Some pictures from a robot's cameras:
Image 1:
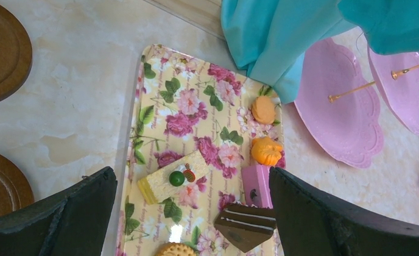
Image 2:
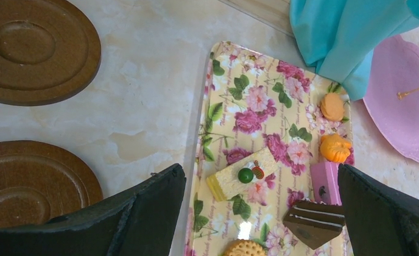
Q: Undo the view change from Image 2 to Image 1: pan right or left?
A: Left
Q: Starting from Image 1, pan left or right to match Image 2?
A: Left
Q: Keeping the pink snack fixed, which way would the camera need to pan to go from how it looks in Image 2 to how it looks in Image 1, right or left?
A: Right
